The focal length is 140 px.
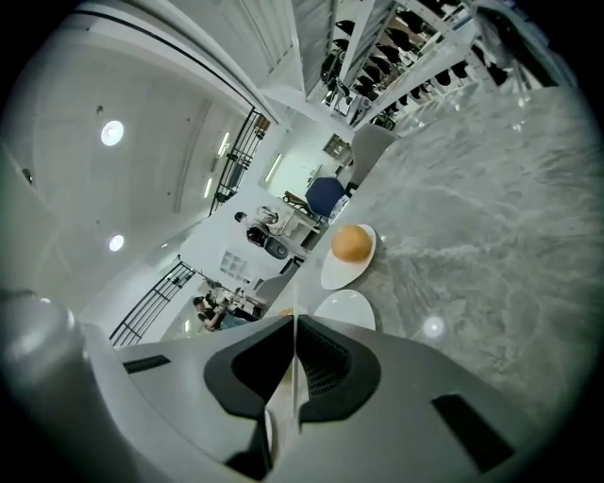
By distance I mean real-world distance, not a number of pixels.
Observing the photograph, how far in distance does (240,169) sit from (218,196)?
129.6cm

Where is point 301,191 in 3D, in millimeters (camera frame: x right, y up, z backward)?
(78, 1821, -4624)

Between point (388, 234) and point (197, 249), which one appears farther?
point (197, 249)

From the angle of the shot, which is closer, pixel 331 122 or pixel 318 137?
pixel 331 122

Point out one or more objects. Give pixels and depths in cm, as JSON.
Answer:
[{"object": "orange", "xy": [351, 244], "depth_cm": 21.6}, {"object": "large plate", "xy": [346, 308], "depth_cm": 19.8}]

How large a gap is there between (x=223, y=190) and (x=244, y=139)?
73.93 inches

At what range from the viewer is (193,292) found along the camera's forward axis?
3869 millimetres

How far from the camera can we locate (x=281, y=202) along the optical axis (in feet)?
10.596

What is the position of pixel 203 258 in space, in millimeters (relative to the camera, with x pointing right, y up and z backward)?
(-2935, -395, -3898)

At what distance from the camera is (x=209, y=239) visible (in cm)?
367.1

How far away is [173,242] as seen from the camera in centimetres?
445.7

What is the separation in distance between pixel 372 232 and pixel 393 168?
20.9 cm

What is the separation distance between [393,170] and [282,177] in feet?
15.544

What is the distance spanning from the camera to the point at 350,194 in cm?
99.0

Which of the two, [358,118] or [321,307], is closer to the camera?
[321,307]

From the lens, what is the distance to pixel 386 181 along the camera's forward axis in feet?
0.994

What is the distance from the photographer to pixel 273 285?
1094 mm

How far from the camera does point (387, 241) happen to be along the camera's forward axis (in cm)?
20.9
